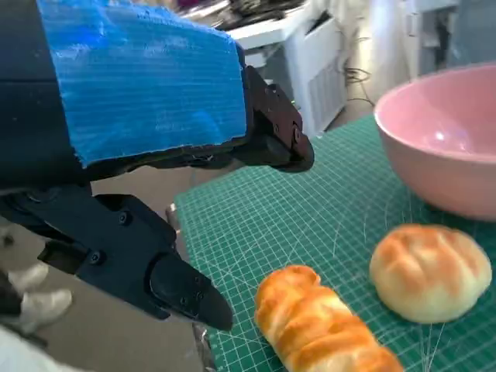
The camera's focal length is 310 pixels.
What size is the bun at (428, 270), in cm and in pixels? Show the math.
True size ≈ 8.1 cm
Edges: (390, 309), (466, 234)
Size in the image = √((466 - 390)² + (309 - 234)²) = 107 px
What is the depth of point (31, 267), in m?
1.58
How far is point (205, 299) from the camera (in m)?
0.10
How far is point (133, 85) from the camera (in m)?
0.06
